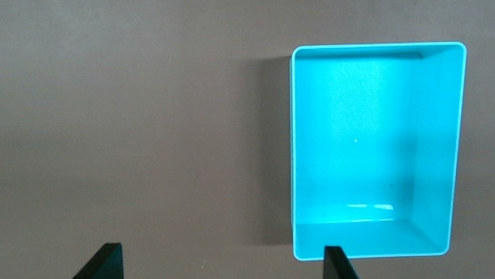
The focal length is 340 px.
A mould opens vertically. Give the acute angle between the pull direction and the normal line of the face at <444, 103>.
~86 degrees
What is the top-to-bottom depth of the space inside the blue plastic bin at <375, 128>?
~9.4 cm
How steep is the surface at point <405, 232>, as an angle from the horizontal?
~88 degrees
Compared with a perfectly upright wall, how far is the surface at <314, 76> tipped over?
~89 degrees
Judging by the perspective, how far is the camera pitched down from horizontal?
~77 degrees
